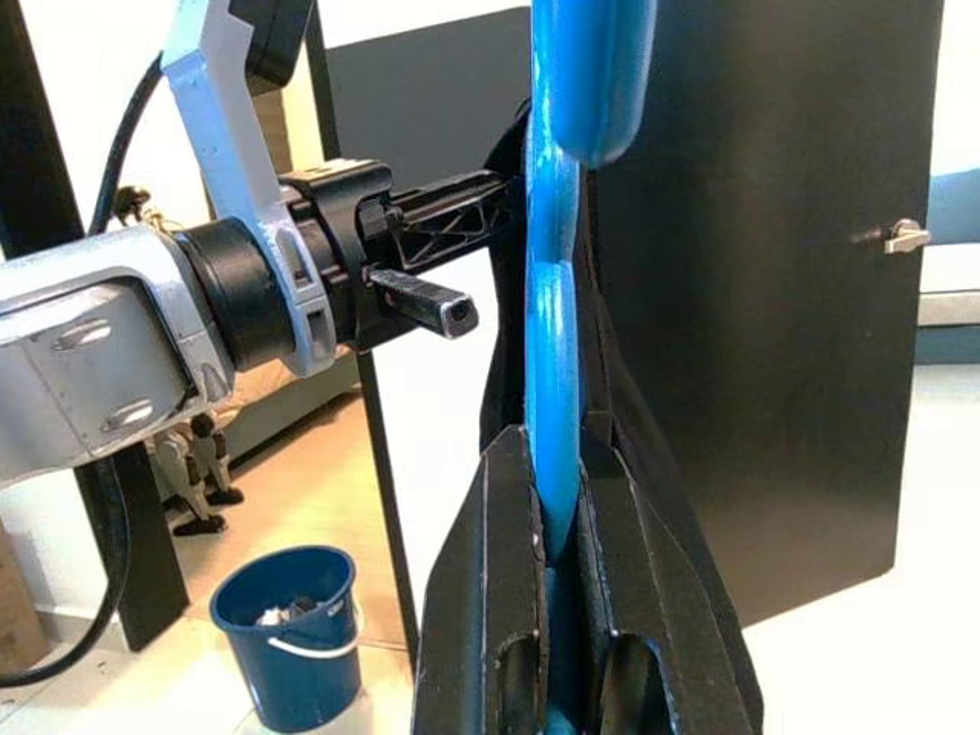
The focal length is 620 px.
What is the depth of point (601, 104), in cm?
6.9
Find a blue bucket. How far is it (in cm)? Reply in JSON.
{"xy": [299, 645], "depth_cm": 104.1}
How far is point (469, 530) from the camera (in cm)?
7.6
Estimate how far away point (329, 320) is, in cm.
19.9
